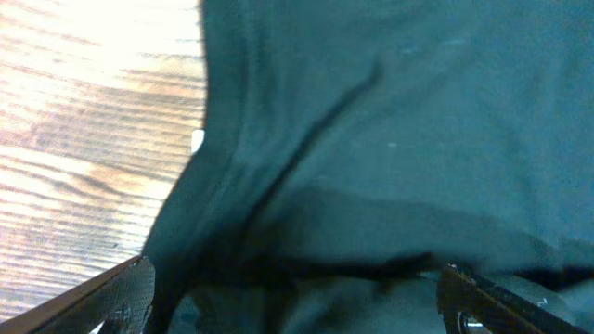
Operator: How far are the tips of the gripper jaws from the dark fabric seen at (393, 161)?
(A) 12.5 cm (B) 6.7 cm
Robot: A
